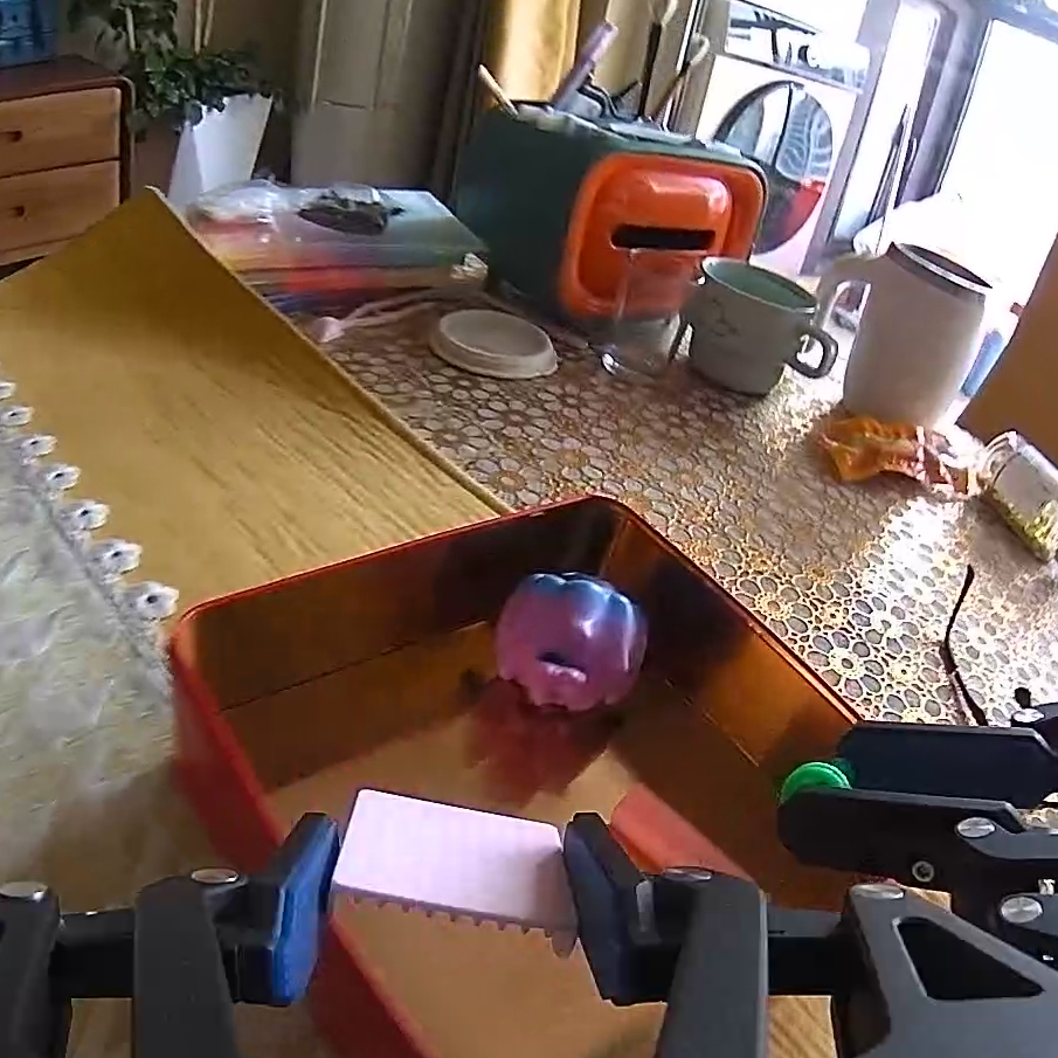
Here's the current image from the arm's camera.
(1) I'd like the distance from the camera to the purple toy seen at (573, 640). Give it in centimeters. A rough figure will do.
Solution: I'd say 29 cm.
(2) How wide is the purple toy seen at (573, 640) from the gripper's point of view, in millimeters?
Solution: Roughly 52 mm.
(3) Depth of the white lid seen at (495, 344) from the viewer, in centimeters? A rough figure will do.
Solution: I'd estimate 54 cm.
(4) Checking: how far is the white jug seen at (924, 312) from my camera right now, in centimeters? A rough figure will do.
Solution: Around 49 cm.
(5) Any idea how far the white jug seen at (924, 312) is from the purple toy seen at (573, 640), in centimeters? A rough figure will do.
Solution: The distance is about 40 cm.
